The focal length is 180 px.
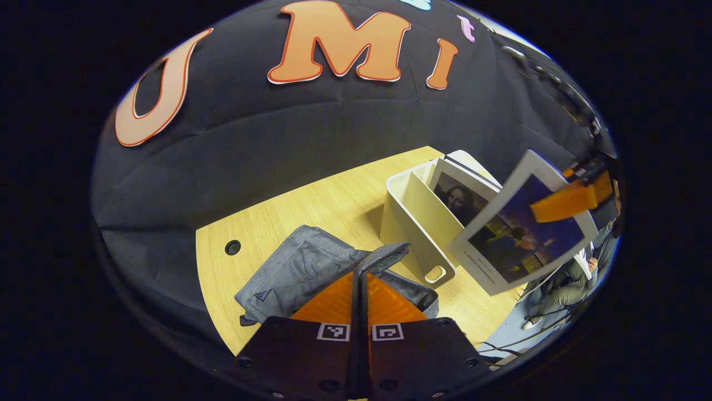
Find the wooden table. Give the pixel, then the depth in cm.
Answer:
(317, 206), 53.9 cm

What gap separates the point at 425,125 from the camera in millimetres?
699

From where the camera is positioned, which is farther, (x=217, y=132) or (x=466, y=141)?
(x=466, y=141)

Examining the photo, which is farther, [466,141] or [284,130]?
[466,141]

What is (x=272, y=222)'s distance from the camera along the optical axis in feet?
1.598

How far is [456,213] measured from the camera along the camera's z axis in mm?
361

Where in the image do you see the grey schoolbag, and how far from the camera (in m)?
(295, 267), 0.376 m

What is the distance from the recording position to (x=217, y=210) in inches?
17.19

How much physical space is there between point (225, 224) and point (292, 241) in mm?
273

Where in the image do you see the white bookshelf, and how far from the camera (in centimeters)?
(409, 223), 32.2 centimeters

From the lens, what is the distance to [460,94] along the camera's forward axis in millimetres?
623

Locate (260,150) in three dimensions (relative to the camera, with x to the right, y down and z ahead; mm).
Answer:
(-243, -157, 392)

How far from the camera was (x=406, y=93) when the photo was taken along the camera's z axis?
1.606ft

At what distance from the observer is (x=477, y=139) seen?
2.963 ft

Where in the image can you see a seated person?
[562,284]

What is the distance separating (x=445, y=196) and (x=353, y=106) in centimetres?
37.0

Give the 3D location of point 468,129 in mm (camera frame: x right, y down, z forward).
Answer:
(721, -539, 873)

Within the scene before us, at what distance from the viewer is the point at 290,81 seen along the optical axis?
28.1 cm

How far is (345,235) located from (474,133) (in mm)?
1087

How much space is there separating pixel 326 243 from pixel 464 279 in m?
0.379

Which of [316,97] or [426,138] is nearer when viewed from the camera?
[316,97]
